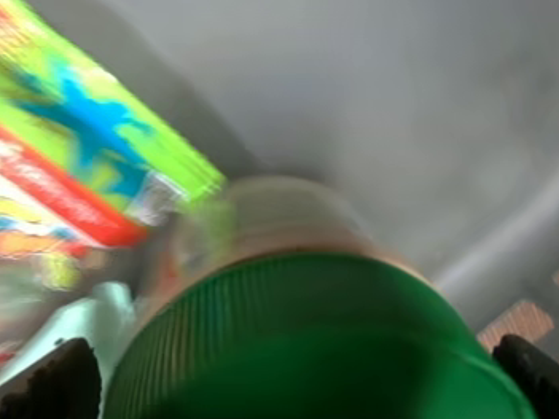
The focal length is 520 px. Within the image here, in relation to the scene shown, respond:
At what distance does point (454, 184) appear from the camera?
0.514ft

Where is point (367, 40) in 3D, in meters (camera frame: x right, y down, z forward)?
(0.024, -0.046, 0.138)

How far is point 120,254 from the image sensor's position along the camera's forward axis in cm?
11.9

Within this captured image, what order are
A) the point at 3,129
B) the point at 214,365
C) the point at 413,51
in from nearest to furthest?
the point at 214,365, the point at 3,129, the point at 413,51

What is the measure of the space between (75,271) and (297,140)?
64 millimetres

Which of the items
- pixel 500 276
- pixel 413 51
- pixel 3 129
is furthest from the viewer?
pixel 500 276

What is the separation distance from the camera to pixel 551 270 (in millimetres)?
162

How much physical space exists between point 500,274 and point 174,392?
0.13 metres

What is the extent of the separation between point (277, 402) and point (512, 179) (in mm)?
126

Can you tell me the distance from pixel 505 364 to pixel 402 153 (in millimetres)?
76

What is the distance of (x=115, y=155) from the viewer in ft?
0.37

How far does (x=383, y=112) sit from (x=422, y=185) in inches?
1.03

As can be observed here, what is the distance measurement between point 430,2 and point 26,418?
0.13 metres

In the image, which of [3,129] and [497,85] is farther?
[497,85]

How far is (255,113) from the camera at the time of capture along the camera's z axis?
136mm

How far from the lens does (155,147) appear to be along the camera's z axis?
0.383 ft

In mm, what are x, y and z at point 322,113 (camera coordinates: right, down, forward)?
(12, -26, 140)

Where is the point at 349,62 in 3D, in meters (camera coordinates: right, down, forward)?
(0.019, -0.040, 0.138)

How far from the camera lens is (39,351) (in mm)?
117

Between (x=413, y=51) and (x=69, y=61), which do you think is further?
(x=413, y=51)

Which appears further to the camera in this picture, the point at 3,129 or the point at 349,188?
the point at 349,188

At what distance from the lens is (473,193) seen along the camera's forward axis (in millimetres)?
159

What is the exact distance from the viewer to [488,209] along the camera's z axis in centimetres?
16.2
